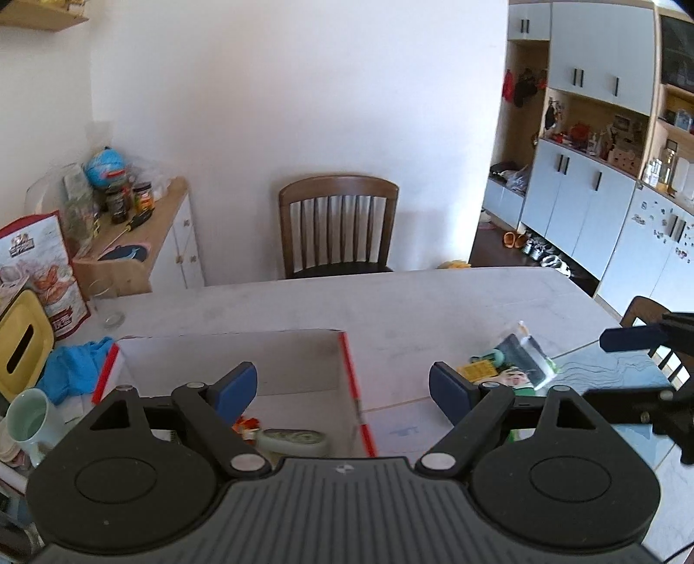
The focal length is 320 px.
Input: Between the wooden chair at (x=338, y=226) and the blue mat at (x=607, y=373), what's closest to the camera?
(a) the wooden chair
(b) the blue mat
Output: (b)
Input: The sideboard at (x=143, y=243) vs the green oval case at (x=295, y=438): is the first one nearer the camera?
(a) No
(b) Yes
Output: (a)
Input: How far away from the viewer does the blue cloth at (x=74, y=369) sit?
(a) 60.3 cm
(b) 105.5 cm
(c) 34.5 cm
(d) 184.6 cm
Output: (c)
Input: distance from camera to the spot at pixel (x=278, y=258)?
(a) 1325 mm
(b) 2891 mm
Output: (a)
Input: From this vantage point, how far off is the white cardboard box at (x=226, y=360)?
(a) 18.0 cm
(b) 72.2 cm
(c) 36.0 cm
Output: (c)
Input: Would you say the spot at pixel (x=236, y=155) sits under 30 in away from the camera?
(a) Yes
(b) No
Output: (b)
